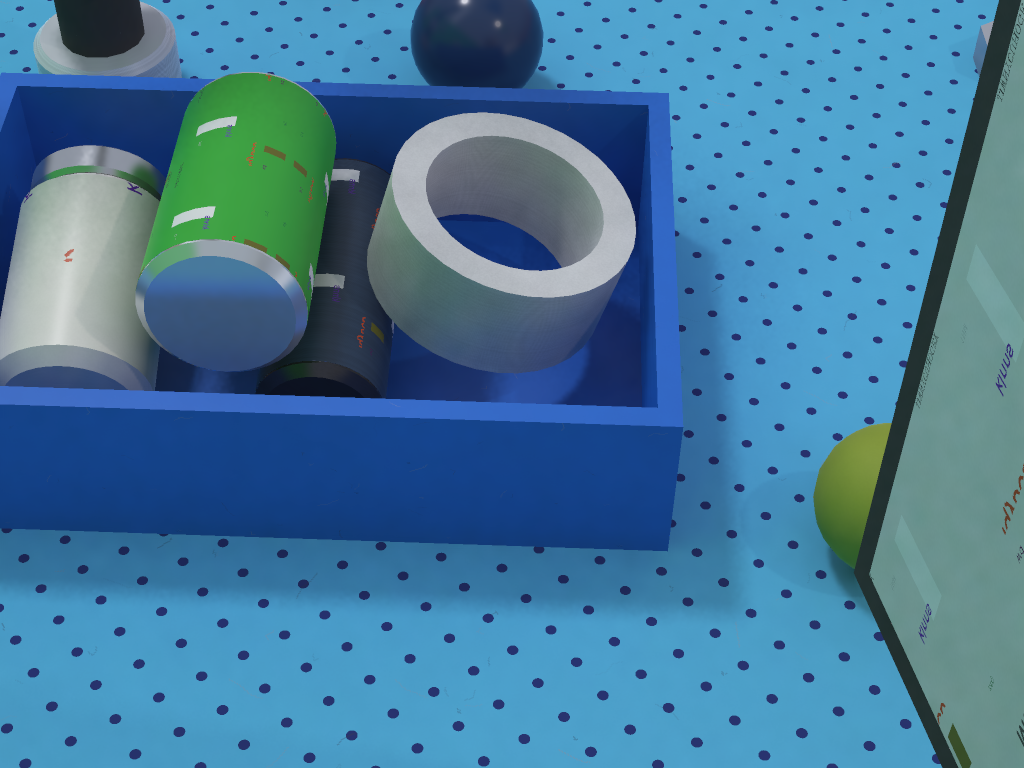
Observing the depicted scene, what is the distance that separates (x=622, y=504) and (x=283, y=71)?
0.352 metres

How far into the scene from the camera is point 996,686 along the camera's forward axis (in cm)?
42.7

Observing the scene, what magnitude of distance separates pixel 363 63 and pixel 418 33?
2.59 inches

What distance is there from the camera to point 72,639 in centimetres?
67.7

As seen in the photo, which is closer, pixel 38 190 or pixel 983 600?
pixel 983 600

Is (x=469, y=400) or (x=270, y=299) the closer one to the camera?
(x=270, y=299)

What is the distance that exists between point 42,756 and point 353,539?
0.146 metres

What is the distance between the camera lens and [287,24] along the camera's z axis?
3.113 feet

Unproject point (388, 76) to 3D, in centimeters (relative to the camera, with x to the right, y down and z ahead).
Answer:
(-6.4, -16.0, 91.9)

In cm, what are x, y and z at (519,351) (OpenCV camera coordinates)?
(0.3, -1.3, 72.0)

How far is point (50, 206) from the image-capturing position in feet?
2.398

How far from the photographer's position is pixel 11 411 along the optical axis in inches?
26.02

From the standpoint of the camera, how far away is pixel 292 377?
2.304 feet

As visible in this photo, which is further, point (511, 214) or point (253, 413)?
point (511, 214)

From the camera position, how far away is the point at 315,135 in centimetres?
73.2

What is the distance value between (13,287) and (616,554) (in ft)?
0.876

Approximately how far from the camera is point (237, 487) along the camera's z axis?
689 millimetres
